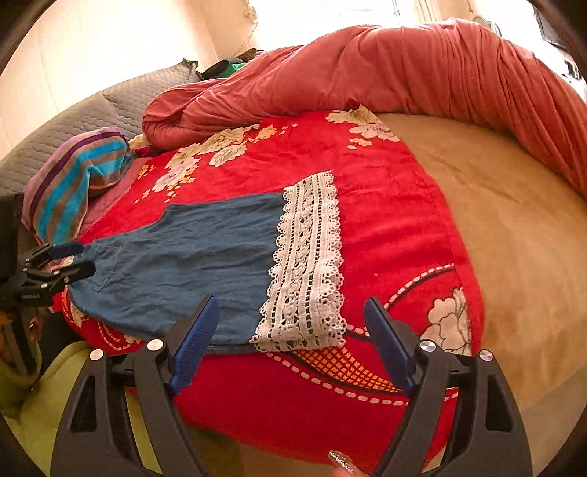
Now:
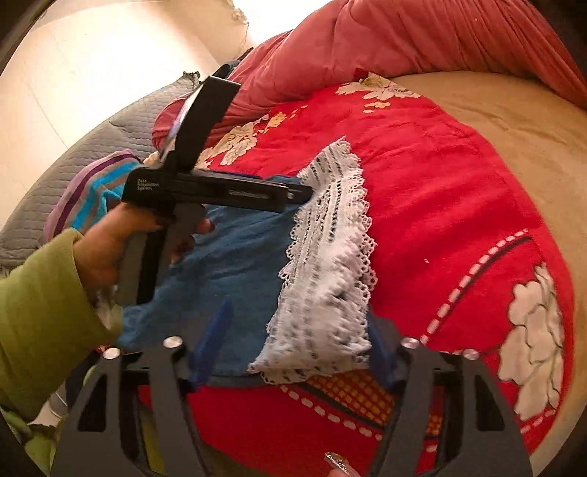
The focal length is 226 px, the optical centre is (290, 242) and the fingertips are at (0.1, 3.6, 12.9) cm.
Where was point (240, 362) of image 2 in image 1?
[236, 334]
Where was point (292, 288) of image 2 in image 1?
[285, 286]
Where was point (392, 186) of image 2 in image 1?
[359, 219]
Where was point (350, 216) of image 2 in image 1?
[330, 242]
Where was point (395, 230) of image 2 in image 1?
[357, 252]
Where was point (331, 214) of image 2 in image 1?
[315, 237]
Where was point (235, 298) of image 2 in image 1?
[229, 286]
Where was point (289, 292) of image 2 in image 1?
[283, 288]
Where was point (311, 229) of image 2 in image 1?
[296, 243]
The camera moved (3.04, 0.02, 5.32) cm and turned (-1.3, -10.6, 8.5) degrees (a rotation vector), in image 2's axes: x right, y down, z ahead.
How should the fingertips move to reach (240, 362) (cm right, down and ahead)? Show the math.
Same point in image 1: (236, 334)
Lens distortion: large, but it mostly cancels out here
With the camera's turn undone = (236, 334) rotated by (1.3, 10.6, -8.5) degrees = (292, 330)
Parallax in x = 292 - 240 = 52 px
Pixels from centre = 292 - 290 = 2 px
Depth = (focal length · move right - pixels from centre · move ahead) / parallax = (226 · 3.04 - 2 · 5.32) / 52 = (687.04 - 10.64) / 52 = 676.4 / 52 = 13.0 cm
Right of the camera ≈ -3.3 cm
Down from the camera ≈ 7.9 cm
From the fingertips = (right, down, depth) - fingertips = (-3.3, 7.9, 13.0) - (0.1, 3.6, 12.9) = (-3.4, 4.3, 0.1) cm
Is that point where the fingertips would close? no
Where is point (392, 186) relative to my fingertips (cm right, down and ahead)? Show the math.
Same point in image 1: (359, 219)
Lens distortion: too large to triangulate
Depth by eye ≈ 15.6 cm
Right of the camera ≈ 7.8 cm
Down from the camera ≈ -4.3 cm
From the fingertips = (right, down, depth) - fingertips = (7.8, -4.3, 15.6) - (0.1, 3.6, 12.9) = (7.7, -7.9, 2.7) cm
Is that point where the fingertips would close? no
